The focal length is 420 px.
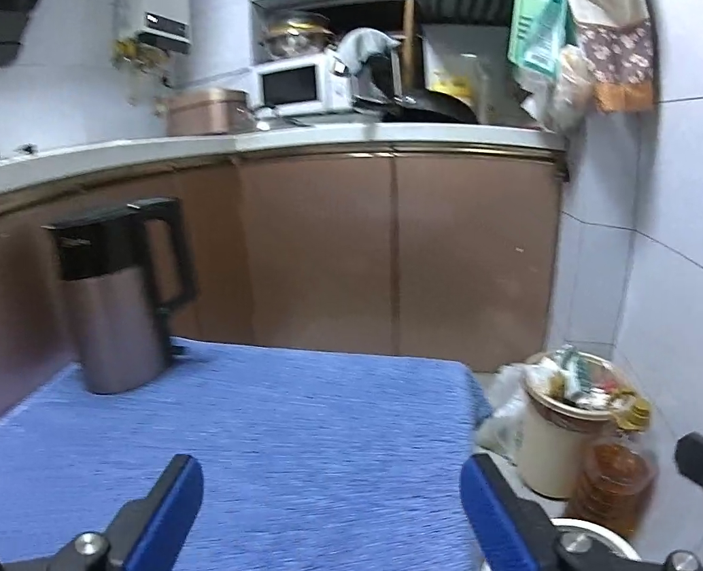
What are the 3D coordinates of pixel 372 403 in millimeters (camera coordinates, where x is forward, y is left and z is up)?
(457, -25, -132)

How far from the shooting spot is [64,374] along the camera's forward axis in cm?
53.3

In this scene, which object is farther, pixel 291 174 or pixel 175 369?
pixel 291 174

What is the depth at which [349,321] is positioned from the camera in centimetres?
124.9

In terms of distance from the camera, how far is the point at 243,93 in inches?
57.02

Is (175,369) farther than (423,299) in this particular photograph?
No

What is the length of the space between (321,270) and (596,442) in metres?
0.854

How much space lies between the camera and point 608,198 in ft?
2.686

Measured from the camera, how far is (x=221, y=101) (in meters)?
1.367

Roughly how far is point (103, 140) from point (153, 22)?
507 mm

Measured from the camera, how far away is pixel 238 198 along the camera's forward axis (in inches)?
46.70

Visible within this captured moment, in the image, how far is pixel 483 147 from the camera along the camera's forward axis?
1013 millimetres

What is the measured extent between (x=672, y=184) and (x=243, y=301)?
1165 mm

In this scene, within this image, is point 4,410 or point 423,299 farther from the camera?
point 423,299

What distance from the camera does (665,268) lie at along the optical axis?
0.674m

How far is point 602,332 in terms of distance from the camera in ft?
3.012

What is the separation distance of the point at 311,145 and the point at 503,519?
3.693 ft

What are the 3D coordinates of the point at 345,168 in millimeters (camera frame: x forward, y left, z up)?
(1109, 15, 321)

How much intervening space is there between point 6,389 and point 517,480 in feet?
3.507

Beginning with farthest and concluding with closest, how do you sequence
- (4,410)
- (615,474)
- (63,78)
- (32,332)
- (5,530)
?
(63,78), (615,474), (32,332), (4,410), (5,530)

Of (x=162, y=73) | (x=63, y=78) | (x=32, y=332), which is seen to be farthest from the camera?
(x=162, y=73)

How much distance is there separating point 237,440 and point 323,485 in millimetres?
114

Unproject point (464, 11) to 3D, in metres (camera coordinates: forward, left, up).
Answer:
(1.245, -0.412, 1.013)
